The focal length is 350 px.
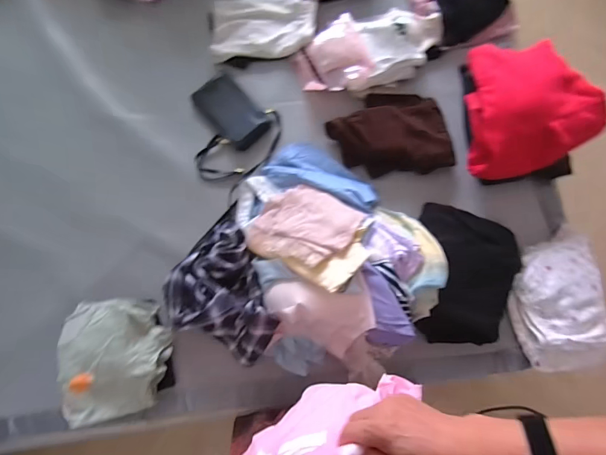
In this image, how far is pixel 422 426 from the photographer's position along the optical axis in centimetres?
34.1

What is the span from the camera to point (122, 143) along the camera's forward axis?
993mm

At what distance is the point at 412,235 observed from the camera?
2.406ft

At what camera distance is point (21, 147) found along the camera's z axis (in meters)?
0.83

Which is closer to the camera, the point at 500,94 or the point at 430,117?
the point at 500,94

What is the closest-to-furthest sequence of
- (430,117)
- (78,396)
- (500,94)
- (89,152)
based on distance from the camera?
(78,396)
(500,94)
(430,117)
(89,152)

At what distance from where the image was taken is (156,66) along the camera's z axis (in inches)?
39.82

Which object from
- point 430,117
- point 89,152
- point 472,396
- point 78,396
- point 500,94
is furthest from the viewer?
point 472,396

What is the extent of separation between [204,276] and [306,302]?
0.23 m

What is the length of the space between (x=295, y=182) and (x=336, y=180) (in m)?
0.10

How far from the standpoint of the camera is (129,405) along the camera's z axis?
0.71 m

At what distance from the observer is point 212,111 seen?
851 mm

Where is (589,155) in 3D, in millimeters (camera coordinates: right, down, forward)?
(1153, -290, 1426)

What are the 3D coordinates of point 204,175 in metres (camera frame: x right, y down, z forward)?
(-0.232, -0.122, 0.837)

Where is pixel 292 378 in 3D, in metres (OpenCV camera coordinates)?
(-0.022, 0.331, 0.778)

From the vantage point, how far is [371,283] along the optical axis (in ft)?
2.27

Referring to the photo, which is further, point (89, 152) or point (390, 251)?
point (89, 152)

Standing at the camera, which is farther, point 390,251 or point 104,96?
point 104,96

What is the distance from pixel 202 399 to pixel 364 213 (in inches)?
21.39

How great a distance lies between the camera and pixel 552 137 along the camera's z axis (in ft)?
2.44

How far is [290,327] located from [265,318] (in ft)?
0.23

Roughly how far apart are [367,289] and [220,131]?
1.641 ft

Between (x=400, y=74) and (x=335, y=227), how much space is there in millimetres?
440
